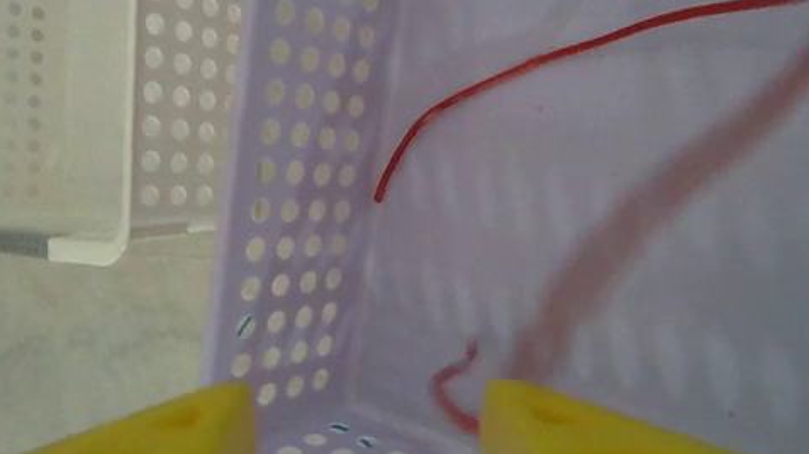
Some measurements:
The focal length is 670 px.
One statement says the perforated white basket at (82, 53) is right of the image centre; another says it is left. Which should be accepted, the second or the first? the second
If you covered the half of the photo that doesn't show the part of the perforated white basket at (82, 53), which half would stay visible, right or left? left
